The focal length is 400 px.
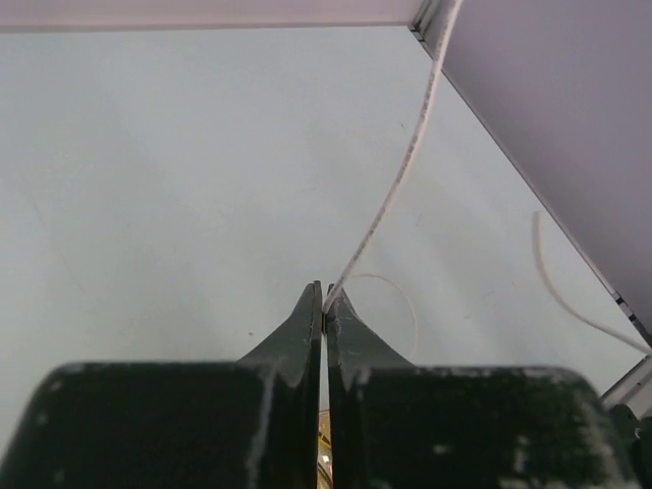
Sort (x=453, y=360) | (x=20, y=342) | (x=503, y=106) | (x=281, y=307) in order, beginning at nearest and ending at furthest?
1. (x=20, y=342)
2. (x=281, y=307)
3. (x=453, y=360)
4. (x=503, y=106)

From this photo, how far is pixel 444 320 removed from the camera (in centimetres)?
47.7

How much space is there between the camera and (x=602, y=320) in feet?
1.867

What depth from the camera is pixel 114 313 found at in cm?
36.0

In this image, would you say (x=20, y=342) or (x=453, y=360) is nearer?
(x=20, y=342)

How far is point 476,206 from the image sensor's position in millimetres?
596

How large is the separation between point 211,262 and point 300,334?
1.109 feet

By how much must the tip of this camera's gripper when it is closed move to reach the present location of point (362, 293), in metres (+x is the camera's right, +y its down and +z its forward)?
(0.042, 0.037, 0.306)

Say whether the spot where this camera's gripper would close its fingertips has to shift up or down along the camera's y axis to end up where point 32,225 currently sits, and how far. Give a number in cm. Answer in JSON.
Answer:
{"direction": "up", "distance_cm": 3.7}

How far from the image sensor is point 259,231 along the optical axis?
45.1 centimetres

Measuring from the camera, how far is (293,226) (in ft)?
1.538

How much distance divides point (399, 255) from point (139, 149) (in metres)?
0.333

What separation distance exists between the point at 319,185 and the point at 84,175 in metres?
0.264

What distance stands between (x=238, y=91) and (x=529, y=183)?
519 millimetres

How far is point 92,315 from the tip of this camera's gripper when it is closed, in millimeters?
295

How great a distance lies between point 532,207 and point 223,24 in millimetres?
571

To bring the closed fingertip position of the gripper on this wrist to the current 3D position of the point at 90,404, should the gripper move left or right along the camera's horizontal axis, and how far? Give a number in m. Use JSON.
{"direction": "left", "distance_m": 0.018}

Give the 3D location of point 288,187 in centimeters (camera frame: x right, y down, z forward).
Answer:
(-4.8, -7.2, 49.5)

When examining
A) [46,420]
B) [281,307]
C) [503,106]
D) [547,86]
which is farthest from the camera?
[503,106]

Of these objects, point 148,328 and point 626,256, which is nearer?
point 148,328

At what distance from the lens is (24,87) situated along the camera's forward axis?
17.41 inches

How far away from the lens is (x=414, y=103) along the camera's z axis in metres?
0.674

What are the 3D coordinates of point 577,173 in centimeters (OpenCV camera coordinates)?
(42.8, -12.4, 67.2)

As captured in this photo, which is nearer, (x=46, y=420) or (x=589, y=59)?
(x=46, y=420)

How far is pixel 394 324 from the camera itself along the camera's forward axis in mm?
450

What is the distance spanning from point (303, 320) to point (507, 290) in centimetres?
49.8

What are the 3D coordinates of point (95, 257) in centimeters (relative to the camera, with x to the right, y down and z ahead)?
(-22.2, 1.1, 37.8)
